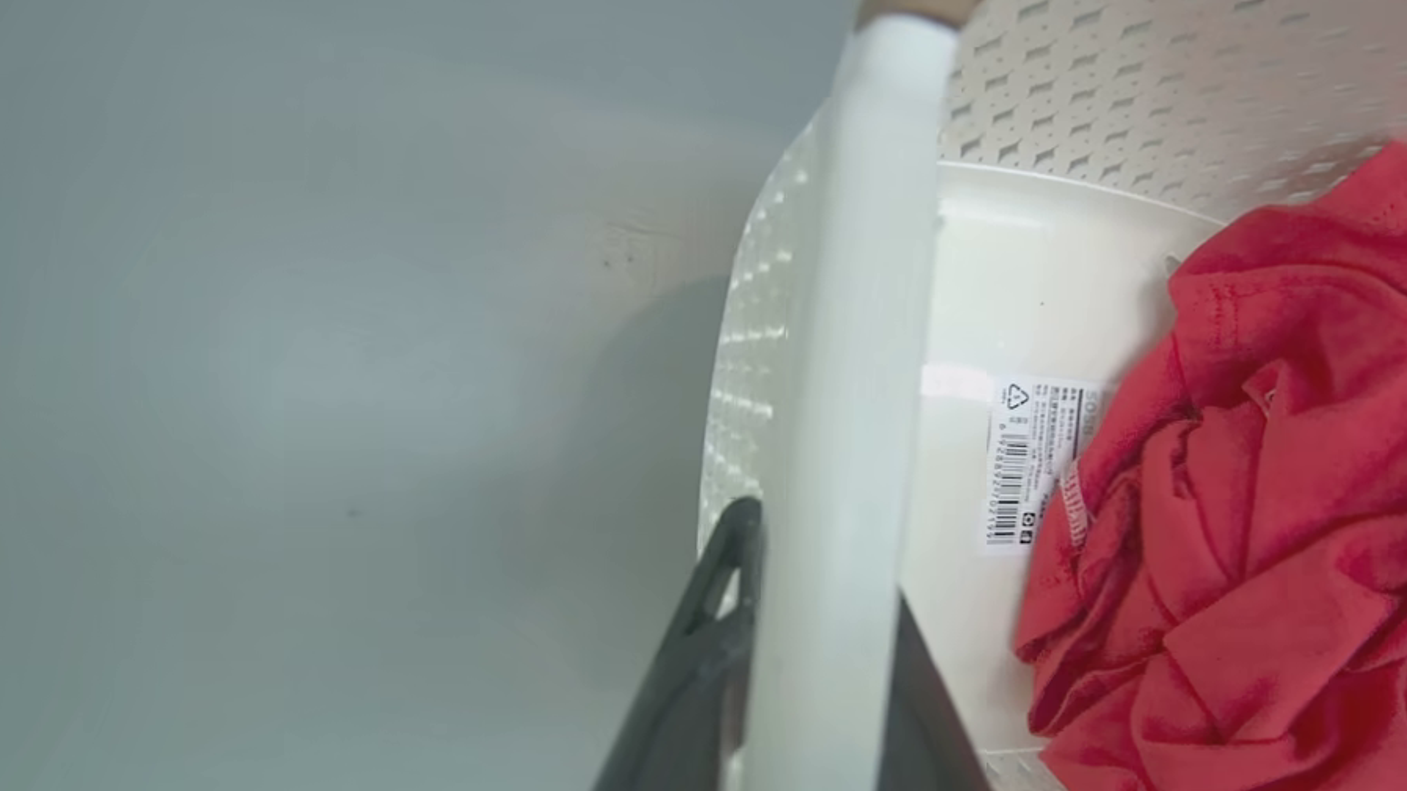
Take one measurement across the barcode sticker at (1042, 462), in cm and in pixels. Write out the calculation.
Actual size ≈ 5.1 cm
Edges: (1035, 537), (1052, 378)
Size in pixels = √((1052 - 1035)² + (537 - 378)²) = 160 px
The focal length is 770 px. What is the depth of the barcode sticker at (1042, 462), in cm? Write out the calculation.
Depth = focal length × actual size / size in pixels = 770 × 5.1 / 160 = 24.5 cm
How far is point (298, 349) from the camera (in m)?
0.19
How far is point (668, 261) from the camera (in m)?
0.22
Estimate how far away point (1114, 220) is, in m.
0.23
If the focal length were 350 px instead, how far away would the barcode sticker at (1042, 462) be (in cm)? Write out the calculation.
Depth = focal length × actual size / size in pixels = 350 × 5.1 / 160 = 11.2 cm
